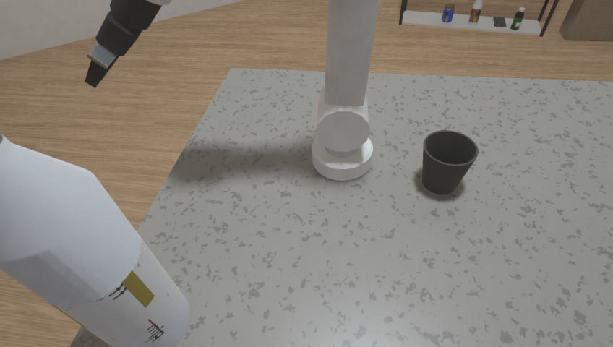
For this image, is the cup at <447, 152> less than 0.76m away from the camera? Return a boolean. True
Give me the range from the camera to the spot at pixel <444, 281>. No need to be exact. The camera is 0.45m from the spot at pixel <444, 281>.
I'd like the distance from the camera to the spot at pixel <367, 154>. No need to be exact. Roughly 0.56m from the viewpoint.
